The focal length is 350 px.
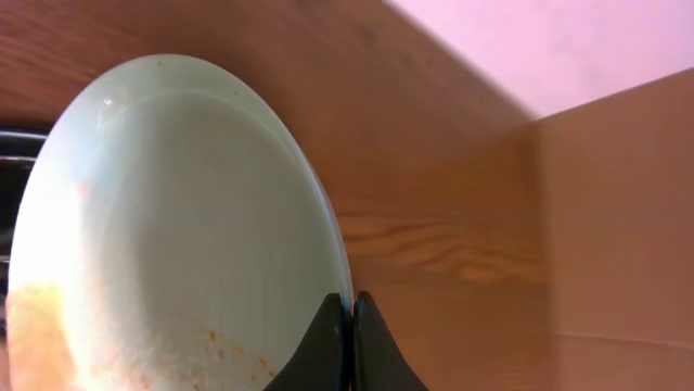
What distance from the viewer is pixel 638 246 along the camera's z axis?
537mm

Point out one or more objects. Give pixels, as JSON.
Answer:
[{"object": "pale mint-blue plate", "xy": [175, 229]}]

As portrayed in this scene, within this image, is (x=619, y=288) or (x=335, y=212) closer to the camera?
(x=335, y=212)

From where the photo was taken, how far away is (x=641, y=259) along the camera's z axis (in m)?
0.531

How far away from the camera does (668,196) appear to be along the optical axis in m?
0.523

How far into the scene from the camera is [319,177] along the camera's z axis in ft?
1.187

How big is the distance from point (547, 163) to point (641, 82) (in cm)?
18.9

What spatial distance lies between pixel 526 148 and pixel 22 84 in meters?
0.753

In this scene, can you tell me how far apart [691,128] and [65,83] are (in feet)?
2.509

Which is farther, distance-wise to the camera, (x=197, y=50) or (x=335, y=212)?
(x=335, y=212)

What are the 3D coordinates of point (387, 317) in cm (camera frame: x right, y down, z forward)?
(4.8, 13.4, 38.2)

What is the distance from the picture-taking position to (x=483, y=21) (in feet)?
1.651

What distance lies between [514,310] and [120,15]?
616 millimetres

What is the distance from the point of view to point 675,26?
1.560 feet

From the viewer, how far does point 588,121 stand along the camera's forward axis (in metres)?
0.636

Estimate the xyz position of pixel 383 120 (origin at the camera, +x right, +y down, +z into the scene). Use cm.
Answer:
(5.0, -9.3, 44.5)

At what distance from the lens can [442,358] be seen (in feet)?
1.395

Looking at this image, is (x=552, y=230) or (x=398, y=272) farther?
(x=552, y=230)
